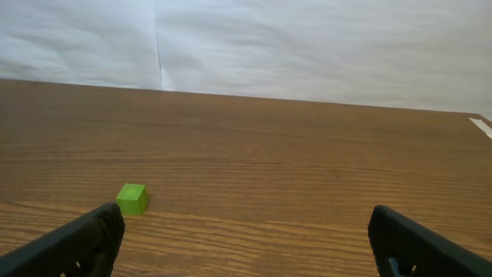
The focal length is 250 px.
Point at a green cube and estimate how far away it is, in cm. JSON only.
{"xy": [132, 198], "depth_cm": 30.1}
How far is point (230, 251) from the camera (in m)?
0.28
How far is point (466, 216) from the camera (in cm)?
33.7
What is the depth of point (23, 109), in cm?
52.0
